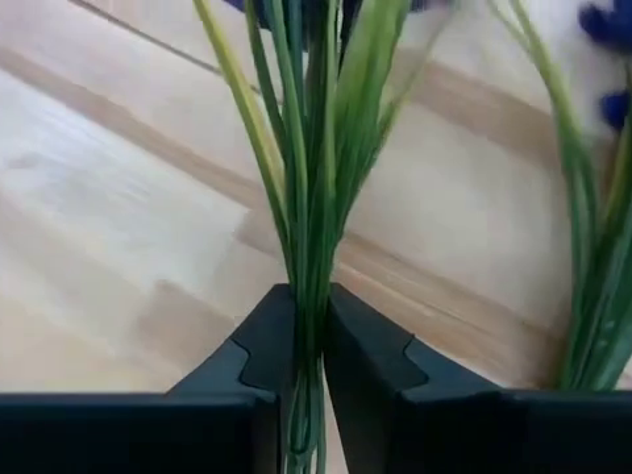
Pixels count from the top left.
Tell me the distance between the camera and the point at (184, 148).
A. 182 mm B. 88 mm C. 373 mm D. 765 mm
A

If I drew a straight line from the point at (184, 148) to the point at (598, 299), how long would it be?
A. 321 mm B. 168 mm C. 46 mm D. 88 mm
B

Is the point at (622, 383) less than 300 mm from the camera?
A. Yes B. No
A

Please report the distance between the lens and the point at (598, 299).
A. 233 mm B. 346 mm C. 157 mm D. 514 mm
C

Tell me the distance between the point at (610, 302) and the point at (622, 383).
A. 64 mm B. 34 mm
B

Which one's further back, the point at (92, 242) or the point at (610, 302)?
A. the point at (92, 242) B. the point at (610, 302)
A

Tell me the distance between the camera and the point at (165, 412).
A. 16 mm B. 33 mm
B

What depth would a depth sensor at the camera report for the point at (383, 202)?
A. 350 mm B. 174 mm
B

